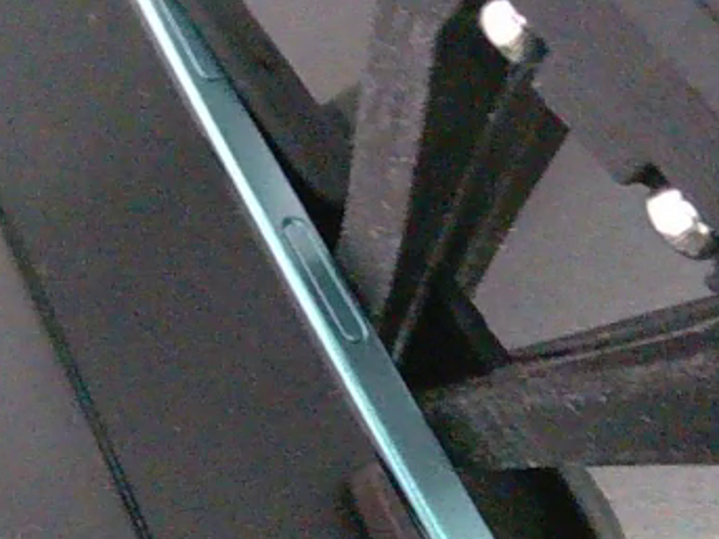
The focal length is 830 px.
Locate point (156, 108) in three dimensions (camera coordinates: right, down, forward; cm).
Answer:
(-2.8, -2.2, 11.2)

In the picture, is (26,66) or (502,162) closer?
(502,162)

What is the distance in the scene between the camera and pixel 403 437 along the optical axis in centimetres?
9.4

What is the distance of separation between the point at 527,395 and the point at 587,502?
2.1 centimetres

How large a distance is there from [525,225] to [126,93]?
103 mm

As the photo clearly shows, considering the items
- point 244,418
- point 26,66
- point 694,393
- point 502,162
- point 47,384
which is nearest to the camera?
point 694,393

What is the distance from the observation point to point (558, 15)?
64 mm

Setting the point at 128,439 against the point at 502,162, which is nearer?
the point at 502,162

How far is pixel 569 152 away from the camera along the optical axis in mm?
197

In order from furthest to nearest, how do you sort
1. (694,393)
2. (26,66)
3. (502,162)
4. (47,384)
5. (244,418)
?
1. (47,384)
2. (26,66)
3. (244,418)
4. (502,162)
5. (694,393)

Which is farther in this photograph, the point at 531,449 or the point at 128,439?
the point at 128,439

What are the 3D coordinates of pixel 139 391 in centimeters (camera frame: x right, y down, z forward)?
(-3.9, 2.1, 14.1)

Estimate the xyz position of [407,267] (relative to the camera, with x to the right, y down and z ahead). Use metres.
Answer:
(0.005, 0.000, 0.092)

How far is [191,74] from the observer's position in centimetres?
10.6

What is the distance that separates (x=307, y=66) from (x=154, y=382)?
3.70 inches

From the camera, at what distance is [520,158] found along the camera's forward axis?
95mm

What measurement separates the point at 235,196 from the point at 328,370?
0.97 inches

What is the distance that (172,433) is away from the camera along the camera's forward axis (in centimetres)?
13.4

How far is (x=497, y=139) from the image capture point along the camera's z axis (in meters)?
0.087

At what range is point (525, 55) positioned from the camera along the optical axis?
72 millimetres

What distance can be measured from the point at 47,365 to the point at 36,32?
75 millimetres

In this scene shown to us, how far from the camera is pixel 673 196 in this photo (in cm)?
6.5
